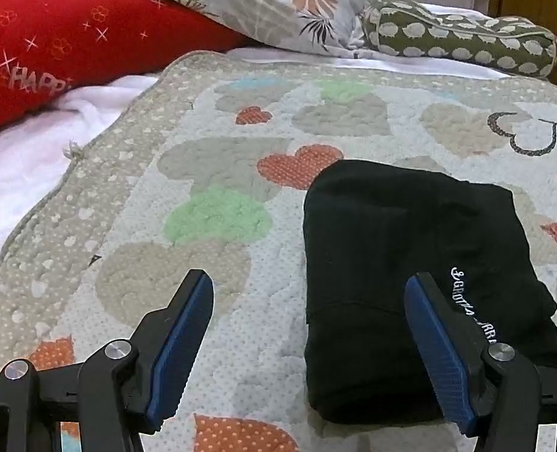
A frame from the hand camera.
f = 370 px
Comparing point (310, 228) and point (109, 131), the smaller distance from the camera belongs to point (310, 228).
The camera sees point (545, 282) at a depth of 248 mm.
Along the optical axis, point (24, 128) lies beyond point (510, 409) by 463 mm.
The distance of point (310, 228) from point (367, 80) is about 396 mm.
When point (139, 408) and point (367, 80) are compared by distance to the camera, the closer is point (139, 408).
